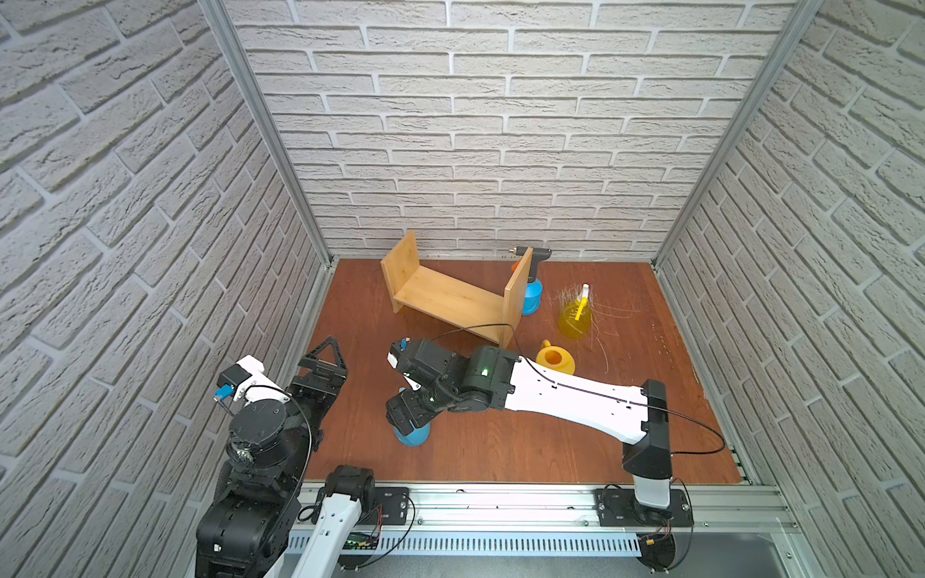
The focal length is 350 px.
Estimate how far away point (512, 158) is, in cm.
97.9
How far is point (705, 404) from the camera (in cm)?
91.2
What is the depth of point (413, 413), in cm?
58.0
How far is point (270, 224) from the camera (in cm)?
93.3
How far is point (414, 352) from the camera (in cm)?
50.2
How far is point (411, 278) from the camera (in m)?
1.072
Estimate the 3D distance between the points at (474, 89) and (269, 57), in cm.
46.7
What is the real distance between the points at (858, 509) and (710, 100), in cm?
89.4
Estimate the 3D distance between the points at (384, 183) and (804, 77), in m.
1.009
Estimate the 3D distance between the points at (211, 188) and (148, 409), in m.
0.431
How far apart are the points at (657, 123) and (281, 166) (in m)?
1.013
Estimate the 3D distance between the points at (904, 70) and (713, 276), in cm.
54.1
